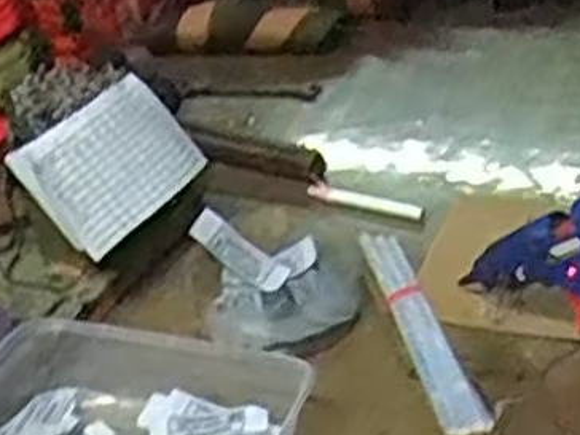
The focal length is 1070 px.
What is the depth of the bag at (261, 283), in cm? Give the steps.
Endpoints: (207, 308), (361, 308)
True span ≈ 9.0 cm
Span in pixels = 361 - 207 = 154 px
Distance from the camera = focal length * true span / span in pixels = 1070 * 9.0 / 154 = 62.5 cm
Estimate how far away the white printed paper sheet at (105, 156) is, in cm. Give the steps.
Endpoints: (45, 214), (170, 112)
True span ≈ 9.5 cm
Span in pixels = sqrt((170 - 45)^2 + (214 - 112)^2) = 161 px
Distance from the camera = focal length * true span / span in pixels = 1070 * 9.5 / 161 = 63.1 cm
